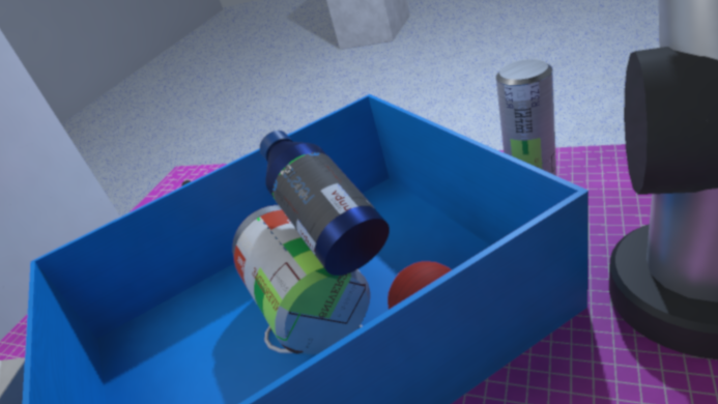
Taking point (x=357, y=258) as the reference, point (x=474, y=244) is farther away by 4.6 inches.
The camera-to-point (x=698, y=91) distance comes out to 11.4 inches.
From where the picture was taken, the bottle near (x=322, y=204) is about 15.1 inches away.
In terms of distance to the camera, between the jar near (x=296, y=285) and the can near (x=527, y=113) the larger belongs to the can.
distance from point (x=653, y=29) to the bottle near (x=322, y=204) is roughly 93.4 inches
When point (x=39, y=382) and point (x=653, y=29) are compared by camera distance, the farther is point (x=653, y=29).
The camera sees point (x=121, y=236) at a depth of 20.1 inches.
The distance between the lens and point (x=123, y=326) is 21.5 inches.
